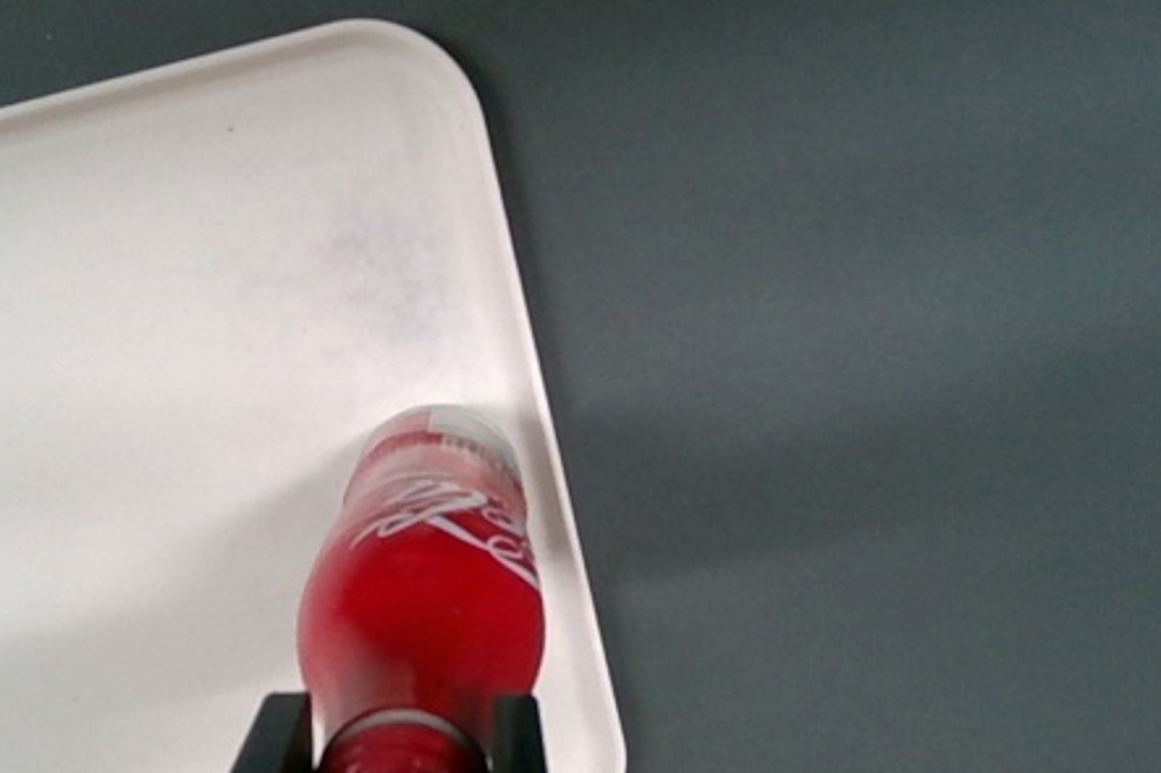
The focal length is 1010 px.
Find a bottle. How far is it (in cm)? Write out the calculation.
Pixel: (423, 598)
Opposite edges: (305, 682), (530, 682)
Size in pixels = 530 - 305 = 225 px
Real size: about 4.1 cm
Depth = focal length * real size / size in pixels = 1010 * 4.1 / 225 = 18.4 cm
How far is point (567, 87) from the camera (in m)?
0.29
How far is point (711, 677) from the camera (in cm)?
32.7
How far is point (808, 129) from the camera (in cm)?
29.0
